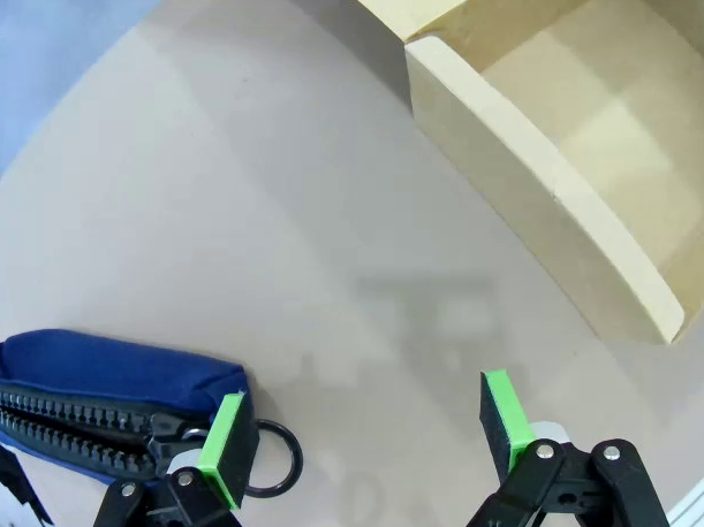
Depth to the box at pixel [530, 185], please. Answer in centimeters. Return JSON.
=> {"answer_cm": 17.9}
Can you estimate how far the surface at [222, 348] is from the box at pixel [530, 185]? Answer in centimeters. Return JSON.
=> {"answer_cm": 21.2}
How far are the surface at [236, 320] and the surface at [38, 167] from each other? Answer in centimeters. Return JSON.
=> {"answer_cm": 27.8}
